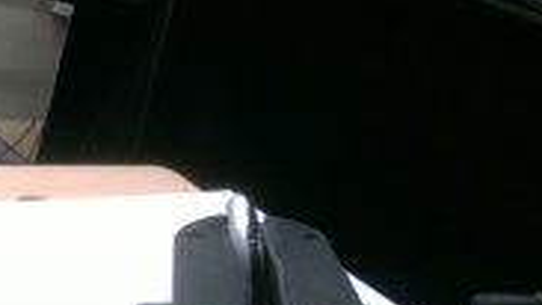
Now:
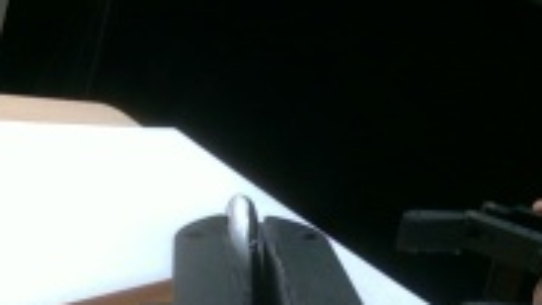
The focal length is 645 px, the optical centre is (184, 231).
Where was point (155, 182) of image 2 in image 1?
hidden
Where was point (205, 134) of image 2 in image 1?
[254, 178]
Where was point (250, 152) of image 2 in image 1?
[299, 196]
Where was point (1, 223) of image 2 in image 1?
out of view
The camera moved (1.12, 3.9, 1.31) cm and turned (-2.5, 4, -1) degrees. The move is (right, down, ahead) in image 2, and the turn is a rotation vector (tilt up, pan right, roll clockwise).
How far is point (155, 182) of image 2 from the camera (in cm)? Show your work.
Match in image 1: hidden, so can't triangulate
Depth ≈ 56.7 cm
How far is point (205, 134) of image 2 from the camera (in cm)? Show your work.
Match in image 1: (254, 178)
Lens distortion: small
Without the rotation = (254, 178) rotated by (2.5, -4, 1) degrees = (210, 151)
Shift in y = 151 - 134 = 17 px
Pixels from centre = 151 - 231 = -80 px
Depth = (focal length · move down - pixels from centre · move ahead) / shift = (645 · 3.9 - (-80) · 1.31) / 17 = (2515.5 - (-104.8)) / 17 = 2620.3 / 17 = 154.1 cm
